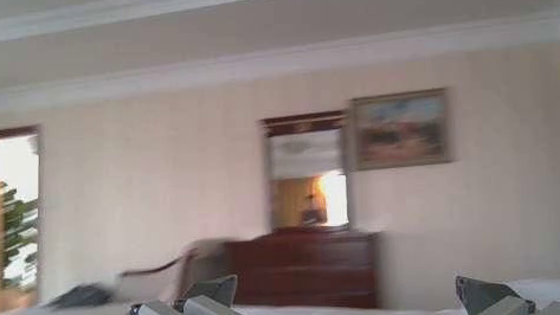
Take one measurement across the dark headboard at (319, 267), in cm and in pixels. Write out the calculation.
Real size: about 108.7 cm
Edges: (226, 265), (375, 269)
Size in the image = sqrt((375 - 226)^2 + (269 - 265)^2) = 149 px
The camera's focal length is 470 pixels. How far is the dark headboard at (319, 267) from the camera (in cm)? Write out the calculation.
Distance from the camera = focal length * real size / size in the image = 470 * 108.7 / 149 = 342.9 cm
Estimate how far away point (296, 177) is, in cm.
377.7
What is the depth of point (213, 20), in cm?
326.4
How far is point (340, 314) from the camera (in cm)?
162.6
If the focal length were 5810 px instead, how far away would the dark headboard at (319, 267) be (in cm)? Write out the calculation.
Distance from the camera = focal length * real size / size in the image = 5810 * 108.7 / 149 = 4238.6 cm
